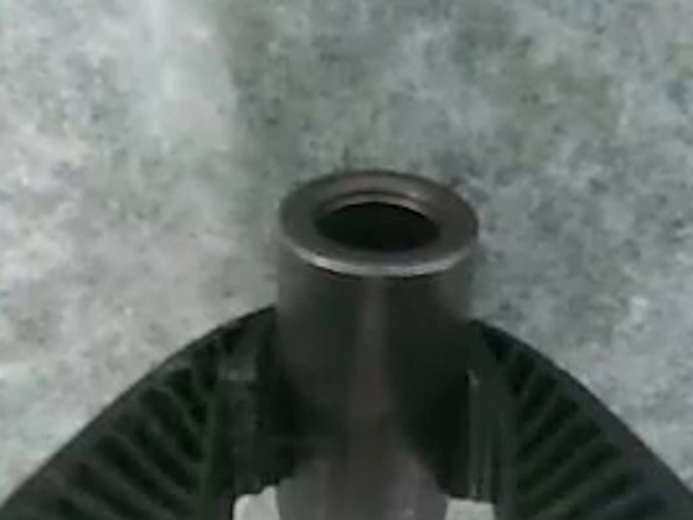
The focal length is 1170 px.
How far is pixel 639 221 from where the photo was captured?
0.126m

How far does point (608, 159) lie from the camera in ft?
0.407

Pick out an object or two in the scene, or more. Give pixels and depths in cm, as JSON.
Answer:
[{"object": "black sleeve", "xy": [368, 322], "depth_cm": 10.7}]

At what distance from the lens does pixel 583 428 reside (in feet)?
0.356

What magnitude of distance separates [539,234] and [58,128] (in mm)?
54

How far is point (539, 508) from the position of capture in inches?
3.96

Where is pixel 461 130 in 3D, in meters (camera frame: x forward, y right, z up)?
(0.124, 0.012, 0.014)

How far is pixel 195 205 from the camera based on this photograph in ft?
0.425

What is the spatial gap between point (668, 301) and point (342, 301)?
0.140 ft

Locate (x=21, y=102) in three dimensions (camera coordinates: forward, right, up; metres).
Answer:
(0.127, -0.035, 0.017)

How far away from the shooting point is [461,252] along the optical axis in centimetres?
10.8

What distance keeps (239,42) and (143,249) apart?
2.6 cm

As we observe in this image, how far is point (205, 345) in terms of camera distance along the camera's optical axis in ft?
0.392

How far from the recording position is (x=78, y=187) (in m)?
0.130

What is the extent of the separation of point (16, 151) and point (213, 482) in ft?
0.150
